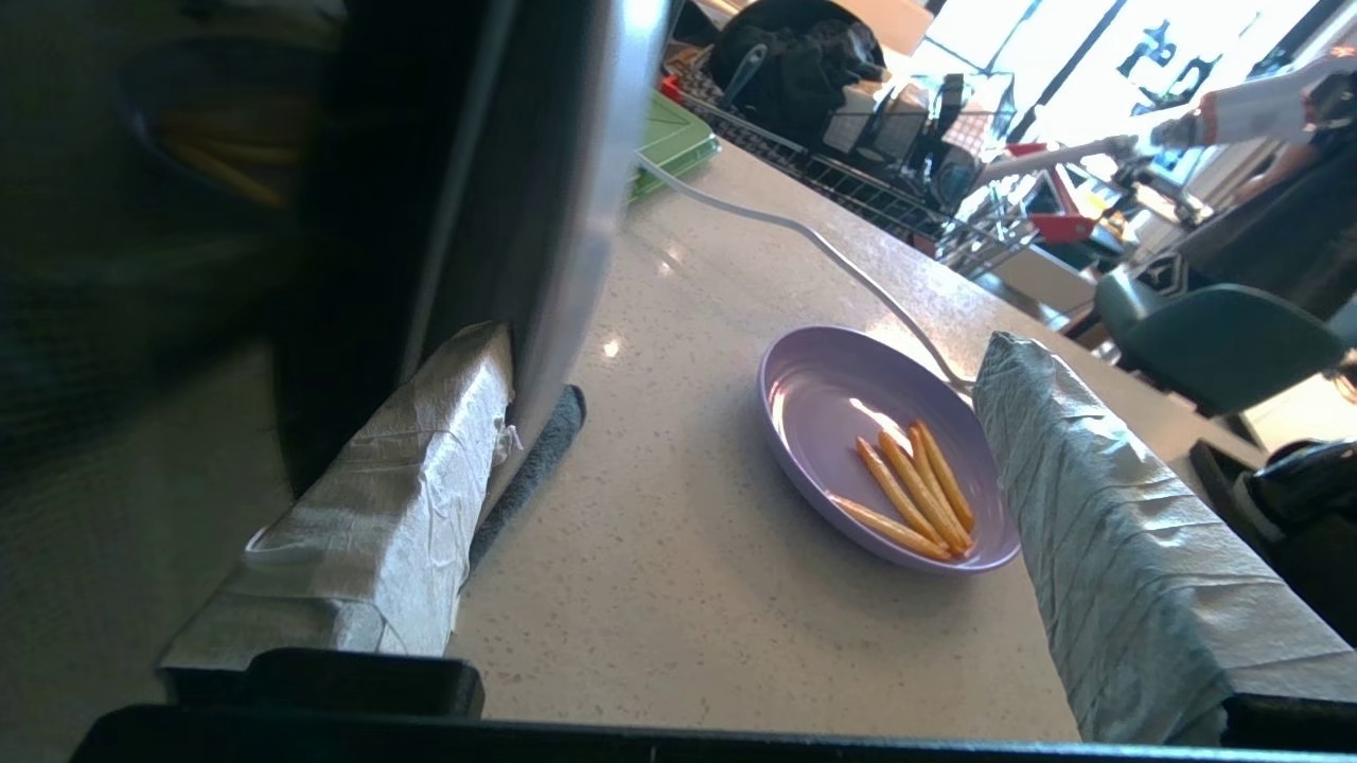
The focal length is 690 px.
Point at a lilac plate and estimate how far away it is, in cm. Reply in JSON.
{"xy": [845, 390], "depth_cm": 48.6}
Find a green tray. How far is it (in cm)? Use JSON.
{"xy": [681, 146], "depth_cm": 61.4}
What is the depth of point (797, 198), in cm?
71.2
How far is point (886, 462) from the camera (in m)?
0.444
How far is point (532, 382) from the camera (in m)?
0.140
